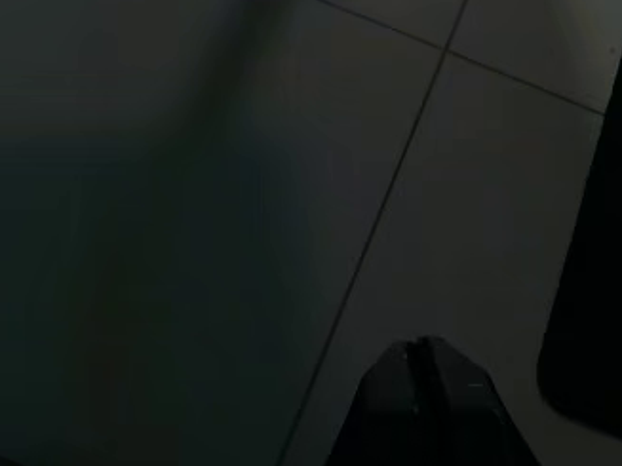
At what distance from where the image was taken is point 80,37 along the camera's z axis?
0.837 meters

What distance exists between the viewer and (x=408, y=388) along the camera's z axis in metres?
0.086

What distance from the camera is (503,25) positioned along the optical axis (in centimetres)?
88.8

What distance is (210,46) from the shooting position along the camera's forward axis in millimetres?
844

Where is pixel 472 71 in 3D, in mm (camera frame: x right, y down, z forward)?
(182, -181, 858)

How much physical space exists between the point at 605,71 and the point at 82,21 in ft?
1.929

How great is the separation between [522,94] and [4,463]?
2.104 feet

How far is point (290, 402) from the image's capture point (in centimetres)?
69.5

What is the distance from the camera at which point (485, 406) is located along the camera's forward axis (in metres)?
0.080

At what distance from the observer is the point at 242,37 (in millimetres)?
851

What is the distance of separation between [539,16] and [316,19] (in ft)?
0.871

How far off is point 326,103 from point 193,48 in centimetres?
15.6

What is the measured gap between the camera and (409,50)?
86.2cm

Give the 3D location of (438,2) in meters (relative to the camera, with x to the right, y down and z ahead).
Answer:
(0.148, -0.266, 0.891)

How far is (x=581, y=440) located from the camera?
27.65 inches

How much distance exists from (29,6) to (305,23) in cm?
29.5

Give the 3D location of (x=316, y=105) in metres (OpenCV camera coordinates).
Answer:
(0.007, -0.135, 0.827)

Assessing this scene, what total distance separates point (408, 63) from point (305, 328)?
328mm
